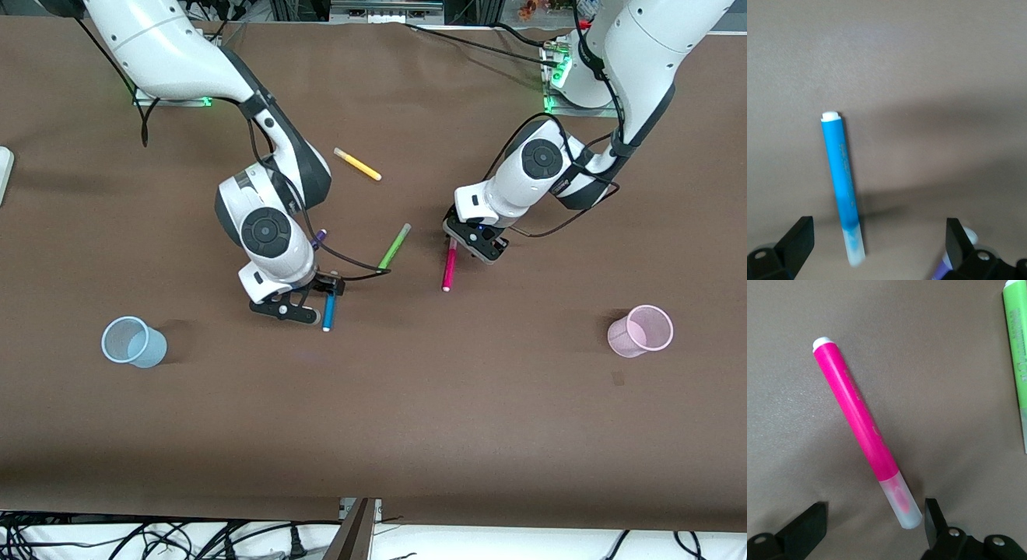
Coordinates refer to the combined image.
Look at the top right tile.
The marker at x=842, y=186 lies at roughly 7 inches from the camera.
